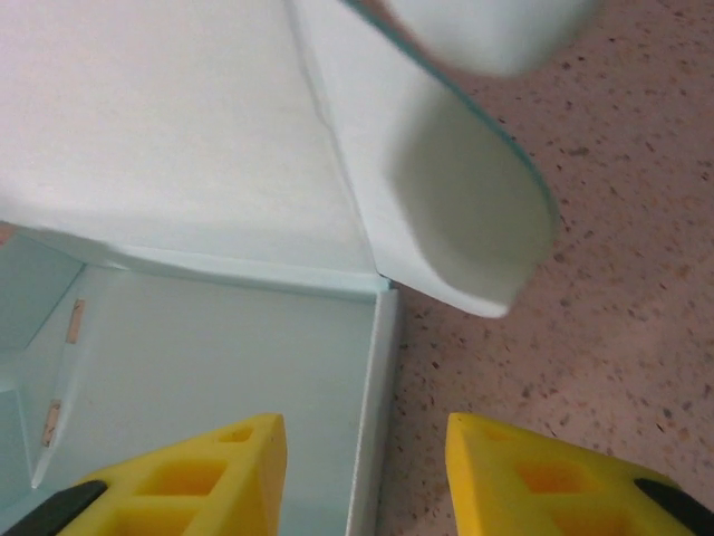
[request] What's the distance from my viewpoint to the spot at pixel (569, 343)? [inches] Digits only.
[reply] 6.4
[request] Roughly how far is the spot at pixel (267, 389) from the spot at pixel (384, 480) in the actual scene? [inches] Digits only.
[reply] 2.3
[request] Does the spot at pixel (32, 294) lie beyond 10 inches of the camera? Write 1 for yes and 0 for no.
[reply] 0
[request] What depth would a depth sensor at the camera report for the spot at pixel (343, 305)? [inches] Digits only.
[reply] 7.1
